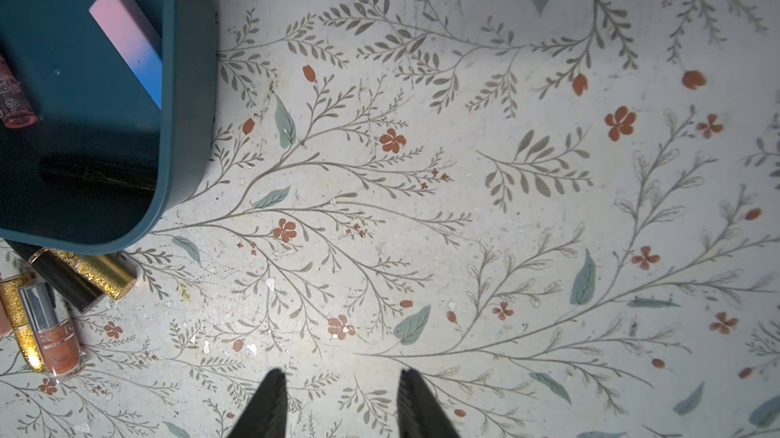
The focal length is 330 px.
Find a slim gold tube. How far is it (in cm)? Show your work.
Location: (10, 285)
Endpoints: (13, 276), (28, 365)
Span in the image = √((28 - 13)² + (365 - 276)²) = 90 px
Real span ≈ 6.6 cm
Depth = focal length · real span / span in the image = 330 · 6.6 / 90 = 24.2 cm
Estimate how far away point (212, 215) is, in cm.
23.2
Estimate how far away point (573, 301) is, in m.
0.214
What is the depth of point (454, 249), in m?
0.217
